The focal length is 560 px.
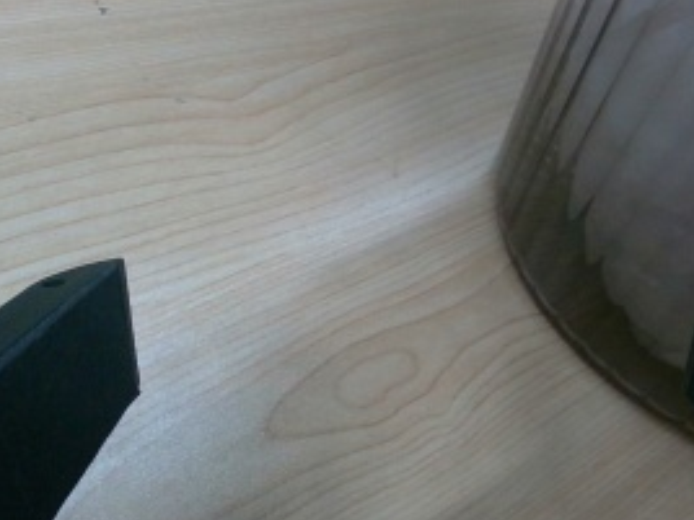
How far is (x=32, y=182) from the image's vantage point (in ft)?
0.565

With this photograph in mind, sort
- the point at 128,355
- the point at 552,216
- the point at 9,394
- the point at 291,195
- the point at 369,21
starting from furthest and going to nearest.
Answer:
1. the point at 369,21
2. the point at 291,195
3. the point at 552,216
4. the point at 128,355
5. the point at 9,394

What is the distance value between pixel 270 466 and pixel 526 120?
0.123m

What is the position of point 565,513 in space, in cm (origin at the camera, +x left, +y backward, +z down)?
(-5.3, -13.4, 6.1)

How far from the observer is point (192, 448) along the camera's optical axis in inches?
5.17

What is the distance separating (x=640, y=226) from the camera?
0.133 metres

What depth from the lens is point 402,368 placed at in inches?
5.98

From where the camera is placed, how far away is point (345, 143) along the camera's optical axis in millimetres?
205

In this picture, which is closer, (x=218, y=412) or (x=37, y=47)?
(x=218, y=412)

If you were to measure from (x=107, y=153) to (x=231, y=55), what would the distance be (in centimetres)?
7.2

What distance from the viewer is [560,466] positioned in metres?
0.141

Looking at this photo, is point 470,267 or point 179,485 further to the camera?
point 470,267

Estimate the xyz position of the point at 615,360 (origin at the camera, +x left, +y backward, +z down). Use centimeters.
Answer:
(-7.4, -15.3, 2.8)

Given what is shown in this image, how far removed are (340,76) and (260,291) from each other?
4.37 inches

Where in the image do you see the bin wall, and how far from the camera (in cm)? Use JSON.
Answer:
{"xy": [690, 148], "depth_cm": 11.8}

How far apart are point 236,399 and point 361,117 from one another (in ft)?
0.398

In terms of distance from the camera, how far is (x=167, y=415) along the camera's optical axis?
0.443 ft

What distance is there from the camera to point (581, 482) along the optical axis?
0.139 metres
